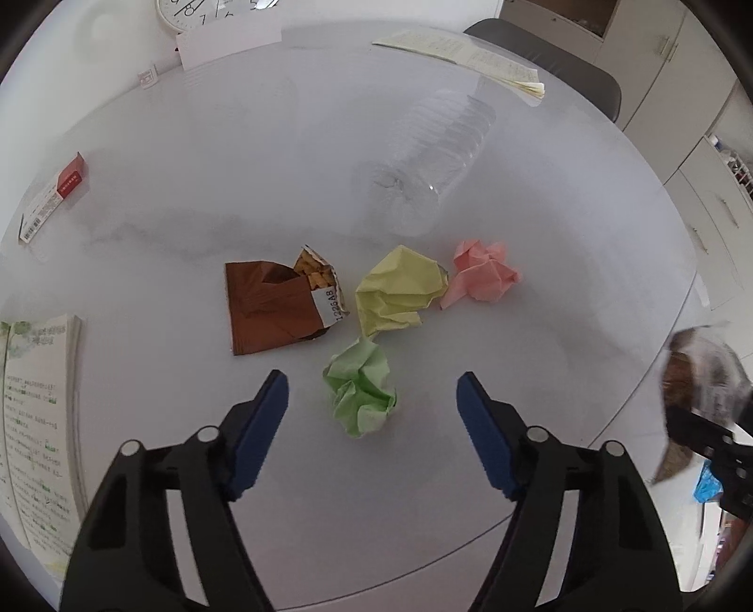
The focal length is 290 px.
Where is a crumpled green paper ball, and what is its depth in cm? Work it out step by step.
Pixel: (362, 393)
Edge pixels: (348, 346), (373, 431)
Size in pixels = √((373 - 348)² + (431 - 346)²) = 89 px
Real size ≈ 3.9 cm
Distance = focal length × real size / size in pixels = 290 × 3.9 / 89 = 12.7 cm
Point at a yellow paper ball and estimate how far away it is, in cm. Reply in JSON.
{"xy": [400, 290], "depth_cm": 14.6}
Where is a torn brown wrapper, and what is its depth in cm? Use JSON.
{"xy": [278, 306], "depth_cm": 14.5}
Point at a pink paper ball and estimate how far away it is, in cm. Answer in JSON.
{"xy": [484, 276], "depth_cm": 15.4}
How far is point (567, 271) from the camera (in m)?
0.186
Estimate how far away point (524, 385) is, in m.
0.151
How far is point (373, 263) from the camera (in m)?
0.174
